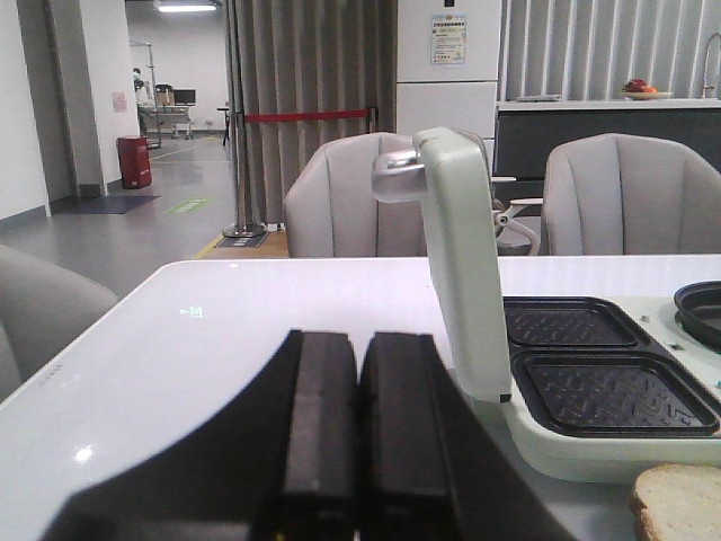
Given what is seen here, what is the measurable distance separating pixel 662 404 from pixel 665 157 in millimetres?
1127

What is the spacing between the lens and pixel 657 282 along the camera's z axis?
0.802m

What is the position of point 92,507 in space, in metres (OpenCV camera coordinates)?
(-0.030, 0.030, 0.063)

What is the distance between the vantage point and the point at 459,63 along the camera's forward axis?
3086mm

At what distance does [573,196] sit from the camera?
132.8cm

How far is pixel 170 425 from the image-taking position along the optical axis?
48.3cm

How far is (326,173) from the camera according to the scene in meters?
1.459

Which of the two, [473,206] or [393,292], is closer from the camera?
[473,206]

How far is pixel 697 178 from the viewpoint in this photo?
4.296 feet

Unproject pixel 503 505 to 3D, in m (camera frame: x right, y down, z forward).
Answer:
(0.018, 0.032, 0.069)

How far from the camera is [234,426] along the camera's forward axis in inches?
3.22

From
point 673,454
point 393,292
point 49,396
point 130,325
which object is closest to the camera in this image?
point 673,454

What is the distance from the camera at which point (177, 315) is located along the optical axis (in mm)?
719

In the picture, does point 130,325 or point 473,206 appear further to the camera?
point 130,325

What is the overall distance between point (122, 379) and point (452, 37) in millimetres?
2893

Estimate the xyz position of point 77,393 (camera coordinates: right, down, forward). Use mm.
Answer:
(-273, 142, 535)

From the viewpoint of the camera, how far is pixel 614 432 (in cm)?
36.8

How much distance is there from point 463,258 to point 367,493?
0.258 m

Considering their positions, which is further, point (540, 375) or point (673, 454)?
point (540, 375)

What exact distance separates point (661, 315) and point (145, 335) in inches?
22.24

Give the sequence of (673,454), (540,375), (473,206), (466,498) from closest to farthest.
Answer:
1. (466,498)
2. (473,206)
3. (673,454)
4. (540,375)

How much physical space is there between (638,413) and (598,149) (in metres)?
1.109

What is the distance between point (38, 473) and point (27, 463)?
20 mm
